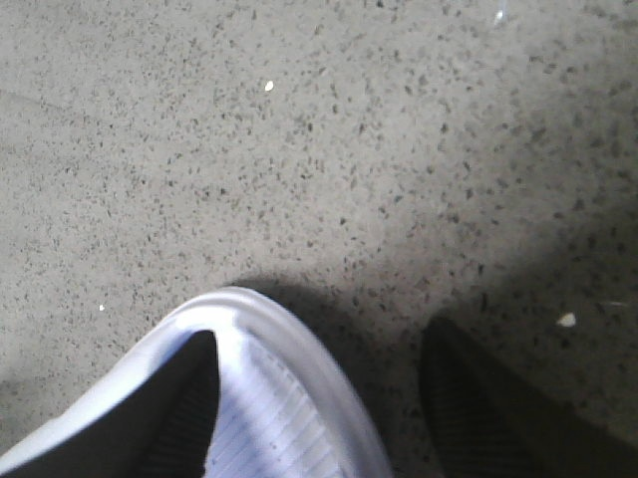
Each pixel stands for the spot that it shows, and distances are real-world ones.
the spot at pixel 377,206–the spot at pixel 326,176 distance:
0.021 m
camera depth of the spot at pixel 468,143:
0.129 m
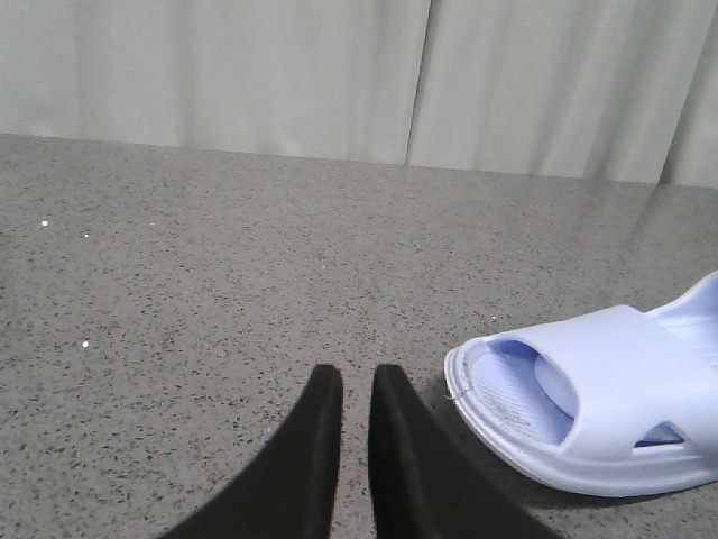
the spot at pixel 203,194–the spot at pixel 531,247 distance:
0.303 m
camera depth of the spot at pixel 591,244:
0.545 m
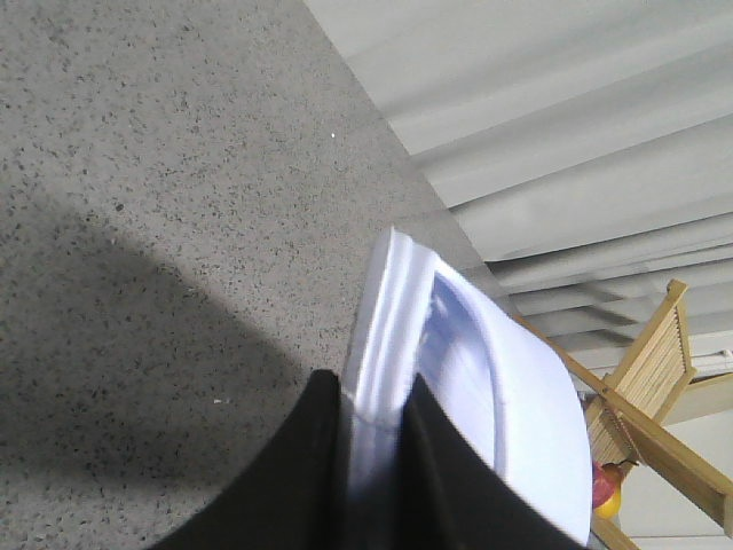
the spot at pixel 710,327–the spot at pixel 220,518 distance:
1.269 m
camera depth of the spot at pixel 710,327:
1.122 m
